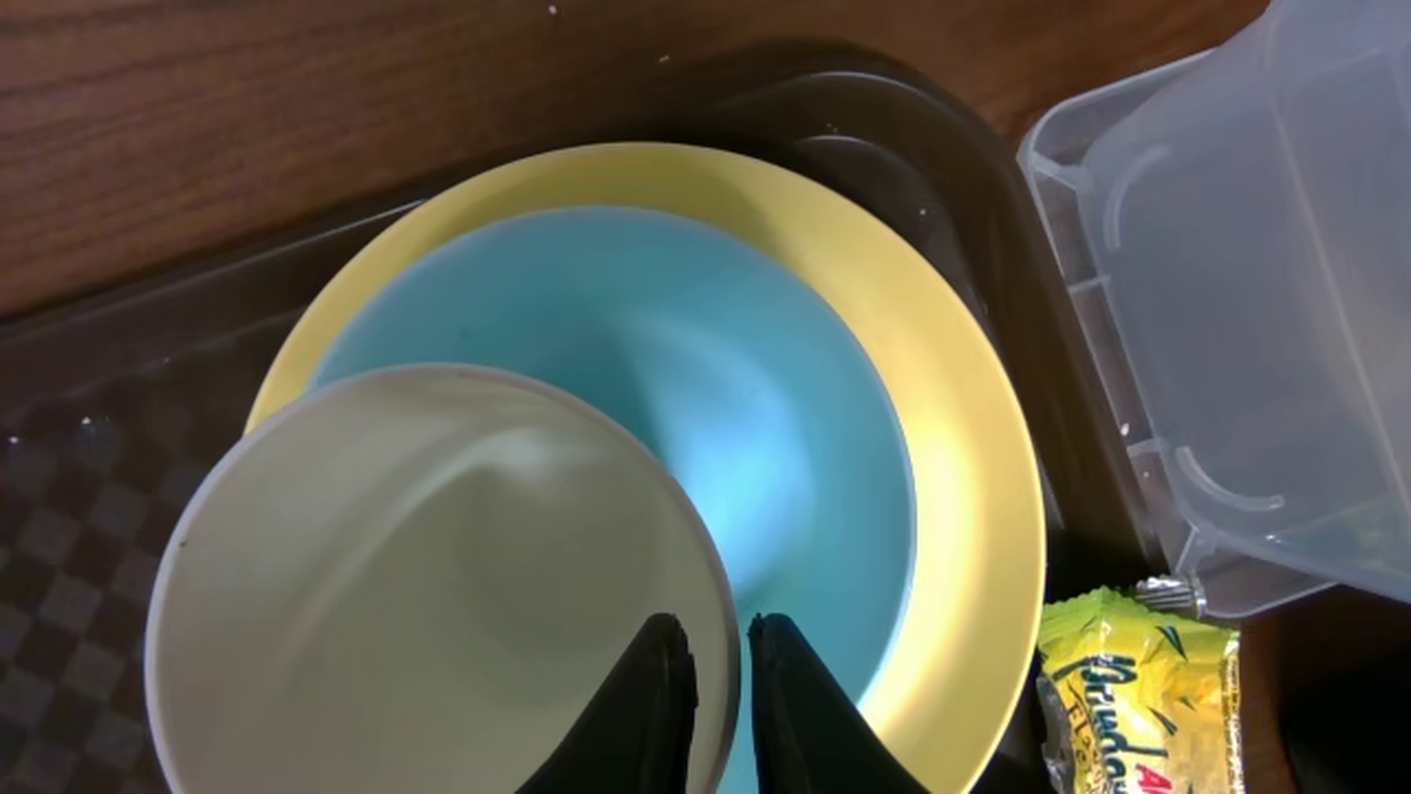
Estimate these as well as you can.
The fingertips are 86 millimetres off the tabletop.
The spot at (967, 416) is 18 millimetres above the tabletop.
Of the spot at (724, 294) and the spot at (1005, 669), the spot at (724, 294) is higher.
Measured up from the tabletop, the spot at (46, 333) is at 0 millimetres.
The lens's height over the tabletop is 183 millimetres.
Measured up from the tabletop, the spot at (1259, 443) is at 20 millimetres.
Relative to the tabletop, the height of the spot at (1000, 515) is 17 millimetres.
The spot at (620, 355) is 23 millimetres above the tabletop.
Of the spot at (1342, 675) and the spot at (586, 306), the spot at (586, 306) is higher.
